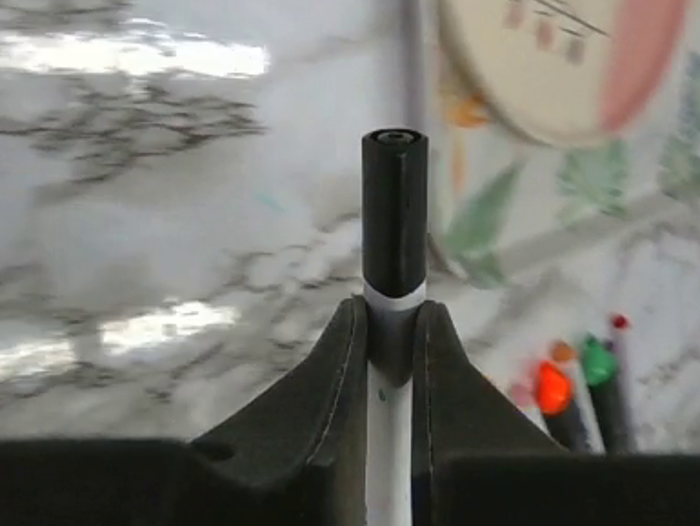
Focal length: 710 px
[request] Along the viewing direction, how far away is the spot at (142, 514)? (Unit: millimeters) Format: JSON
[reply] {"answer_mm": 34}
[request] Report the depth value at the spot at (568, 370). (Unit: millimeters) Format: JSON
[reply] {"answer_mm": 384}
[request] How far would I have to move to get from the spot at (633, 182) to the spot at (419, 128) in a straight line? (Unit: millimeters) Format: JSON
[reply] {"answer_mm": 185}
